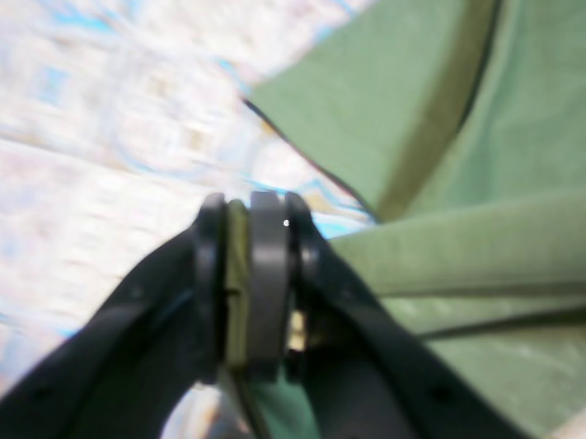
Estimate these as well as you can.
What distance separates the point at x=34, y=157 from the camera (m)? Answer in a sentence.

From where the picture was taken, the point at x=34, y=157 is about 0.266 m away.

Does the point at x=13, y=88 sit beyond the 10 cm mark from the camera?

yes

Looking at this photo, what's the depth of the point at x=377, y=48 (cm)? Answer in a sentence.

In camera coordinates, the point at x=377, y=48 has a depth of 26.1 cm.

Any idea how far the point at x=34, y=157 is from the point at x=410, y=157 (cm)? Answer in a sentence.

Between the point at x=34, y=157 and the point at x=410, y=157, the distance is 22.1 cm.

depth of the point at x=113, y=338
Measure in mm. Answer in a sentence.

The camera is separated from the point at x=113, y=338 by 69 mm.

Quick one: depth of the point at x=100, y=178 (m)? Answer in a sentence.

The distance between the lens and the point at x=100, y=178 is 0.256 m.

